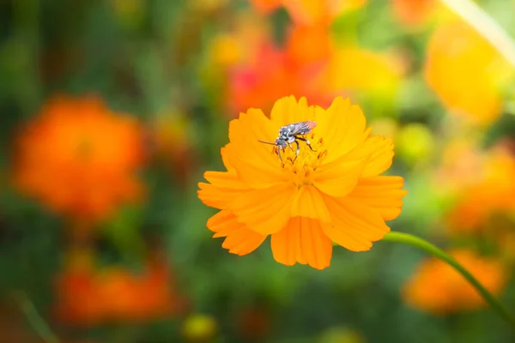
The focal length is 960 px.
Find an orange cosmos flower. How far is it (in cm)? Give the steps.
Location: (303, 185)
Endpoints: (200, 195), (399, 177)
Span in pixels = sqrt((399 - 200)**2 + (195 - 177)**2) = 200 px
True span ~ 4.9 cm
Distance = focal length * true span / span in pixels = 960 * 4.9 / 200 = 23.5 cm
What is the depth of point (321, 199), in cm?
24.2
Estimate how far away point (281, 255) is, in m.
0.23
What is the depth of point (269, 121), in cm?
24.7
